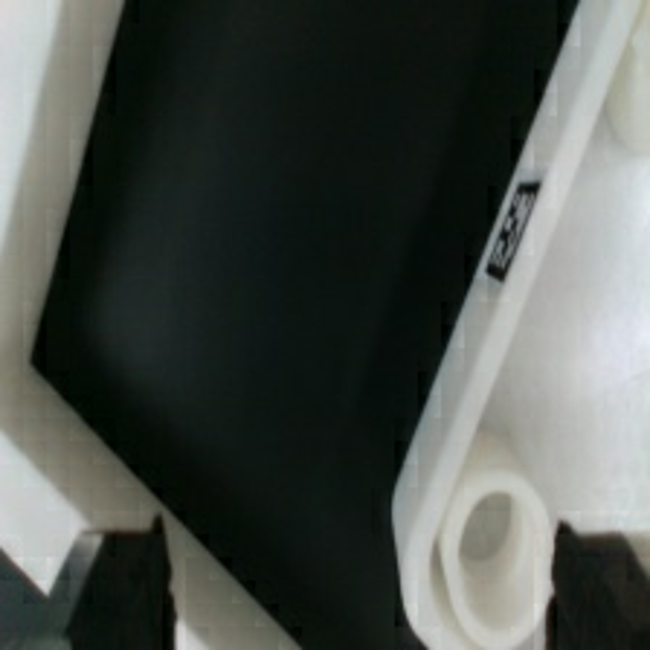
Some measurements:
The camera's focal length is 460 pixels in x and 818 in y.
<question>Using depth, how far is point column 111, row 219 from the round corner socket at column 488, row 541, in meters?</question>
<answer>0.155 m</answer>
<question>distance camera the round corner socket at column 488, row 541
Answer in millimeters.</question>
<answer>172 mm</answer>
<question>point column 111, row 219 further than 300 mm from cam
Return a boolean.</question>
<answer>false</answer>
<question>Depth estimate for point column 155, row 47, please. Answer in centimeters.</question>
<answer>16.3 cm</answer>
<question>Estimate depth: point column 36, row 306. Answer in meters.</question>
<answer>0.170 m</answer>
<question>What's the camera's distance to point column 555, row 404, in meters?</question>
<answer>0.167 m</answer>
